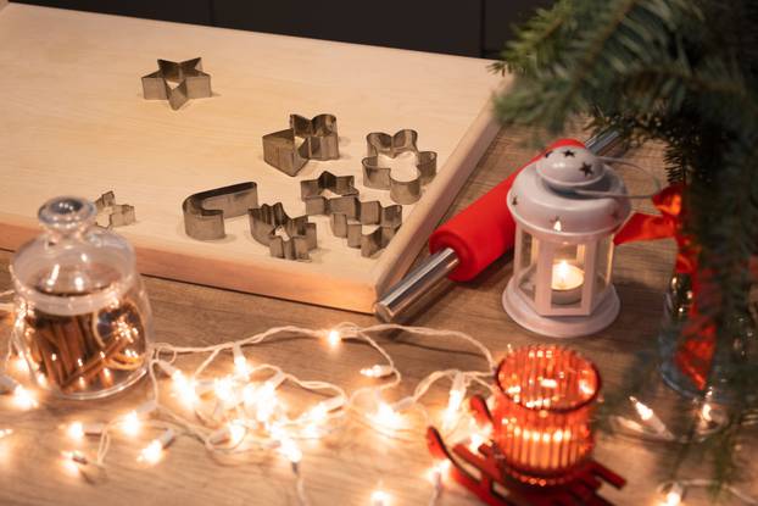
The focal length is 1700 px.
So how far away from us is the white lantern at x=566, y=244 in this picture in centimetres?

115

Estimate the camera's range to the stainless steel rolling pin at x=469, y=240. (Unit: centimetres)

123

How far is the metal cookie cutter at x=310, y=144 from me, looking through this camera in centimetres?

140

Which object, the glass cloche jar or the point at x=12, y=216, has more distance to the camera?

point at x=12, y=216

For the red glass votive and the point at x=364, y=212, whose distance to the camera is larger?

point at x=364, y=212

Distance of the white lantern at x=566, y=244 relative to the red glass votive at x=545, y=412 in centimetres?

16

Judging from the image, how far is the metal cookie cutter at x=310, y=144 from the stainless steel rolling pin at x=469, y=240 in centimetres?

22

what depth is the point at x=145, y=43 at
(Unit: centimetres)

165

